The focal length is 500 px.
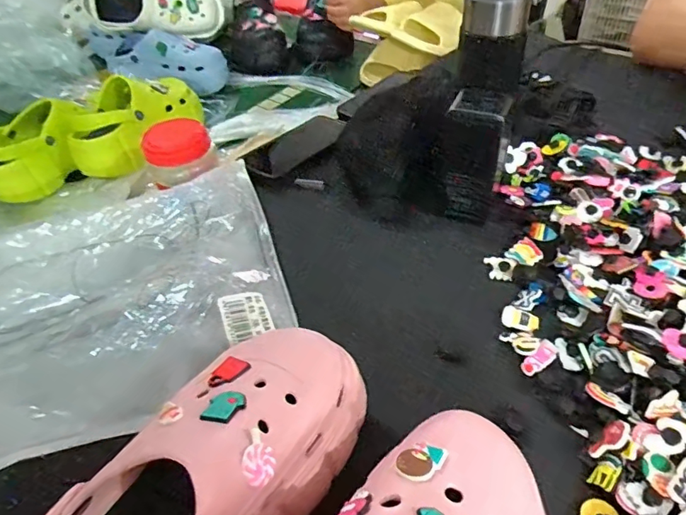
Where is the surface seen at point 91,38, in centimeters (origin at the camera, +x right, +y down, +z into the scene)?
(-54.8, -47.8, 109.9)

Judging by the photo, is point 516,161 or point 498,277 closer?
point 498,277

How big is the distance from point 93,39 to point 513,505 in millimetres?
1220

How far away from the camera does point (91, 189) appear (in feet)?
2.377

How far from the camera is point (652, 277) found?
439mm

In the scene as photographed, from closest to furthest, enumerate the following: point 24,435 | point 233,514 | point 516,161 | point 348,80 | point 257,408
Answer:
1. point 233,514
2. point 257,408
3. point 24,435
4. point 516,161
5. point 348,80

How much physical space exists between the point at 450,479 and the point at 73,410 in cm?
27.7

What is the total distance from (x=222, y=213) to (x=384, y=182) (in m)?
0.182

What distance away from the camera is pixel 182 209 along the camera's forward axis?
20.79 inches

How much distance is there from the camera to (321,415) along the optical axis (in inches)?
12.21

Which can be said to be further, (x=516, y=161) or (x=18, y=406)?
(x=516, y=161)

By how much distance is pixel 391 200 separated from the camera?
557mm

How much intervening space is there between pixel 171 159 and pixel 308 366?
416 millimetres

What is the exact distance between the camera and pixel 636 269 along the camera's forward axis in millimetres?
449

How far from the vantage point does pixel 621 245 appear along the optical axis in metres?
0.482

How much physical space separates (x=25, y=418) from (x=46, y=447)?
0.027 m

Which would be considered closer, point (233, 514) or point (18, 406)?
point (233, 514)

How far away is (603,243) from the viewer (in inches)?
19.05

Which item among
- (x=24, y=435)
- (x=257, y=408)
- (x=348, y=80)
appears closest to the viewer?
(x=257, y=408)

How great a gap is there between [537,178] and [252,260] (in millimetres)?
335

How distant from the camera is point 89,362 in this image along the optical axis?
0.383 metres

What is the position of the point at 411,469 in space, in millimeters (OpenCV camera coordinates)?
(36, 112, 263)

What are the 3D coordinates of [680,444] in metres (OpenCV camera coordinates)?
(0.220, 0.122, 0.319)
